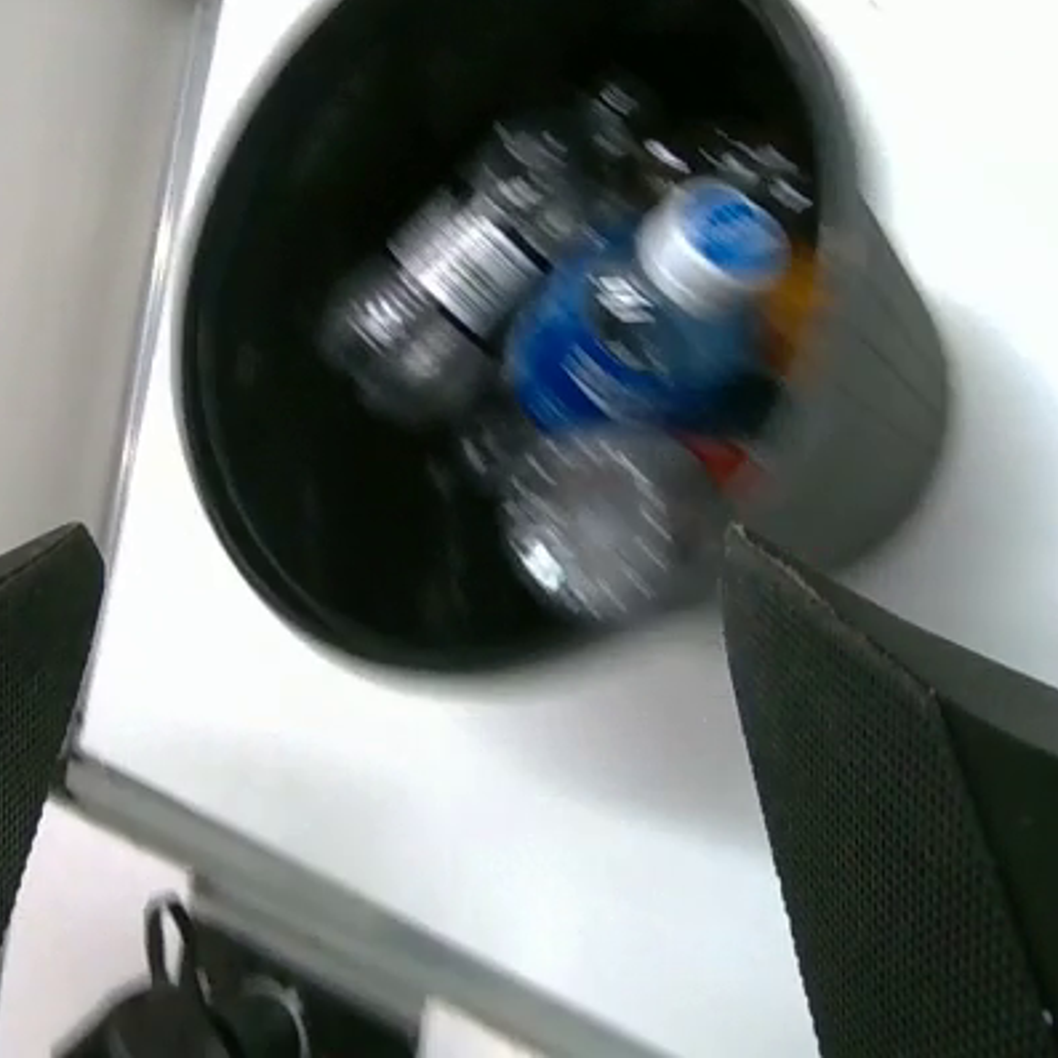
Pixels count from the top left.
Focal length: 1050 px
How wide is the blue-labelled bottle at (x=638, y=331), for grasping purposes?
(A) 4.0 cm (B) 6.3 cm
B
If I drew a straight line from the bin at (x=353, y=523) to the blue-labelled bottle at (x=638, y=331), how long would it be?
(A) 25.8 cm (B) 13.3 cm
B
How far away from the viewer does the blue-labelled bottle at (x=638, y=331) sit?
(A) 32.1 cm (B) 59.7 cm (C) 17.3 cm
A
What depth would a depth sensor at the camera report for the bin?
(A) 113.6 cm (B) 194.1 cm (C) 66.5 cm (D) 38.9 cm
D
